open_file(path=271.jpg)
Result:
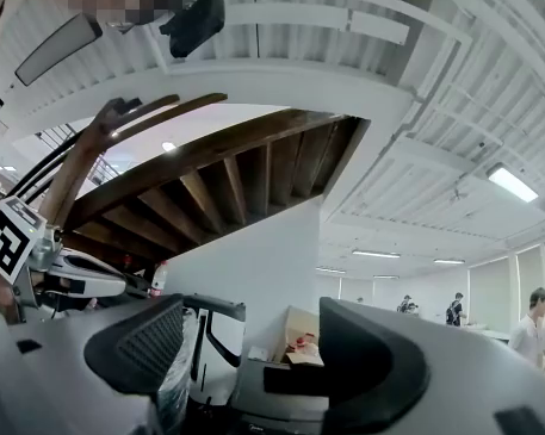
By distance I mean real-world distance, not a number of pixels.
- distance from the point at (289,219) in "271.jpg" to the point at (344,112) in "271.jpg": 1.34 meters
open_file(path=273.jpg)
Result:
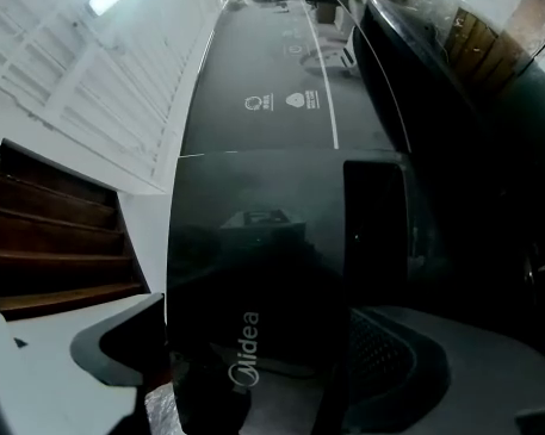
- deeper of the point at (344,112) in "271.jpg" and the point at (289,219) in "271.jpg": The point at (289,219) in "271.jpg"
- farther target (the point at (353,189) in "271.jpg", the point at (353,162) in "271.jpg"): The point at (353,189) in "271.jpg"
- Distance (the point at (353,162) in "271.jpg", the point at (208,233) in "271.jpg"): 1.65 meters
